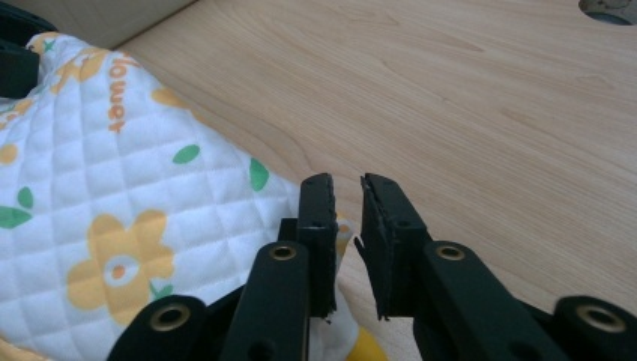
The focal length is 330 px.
1. What is the depth value of the garment at column 113, row 196 in inches?
4.2in
2. which is nearer, point column 609, row 196 or point column 574, row 81
point column 609, row 196
3. Depth-wise, point column 616, row 116 or point column 281, row 38: which comes first?
point column 616, row 116
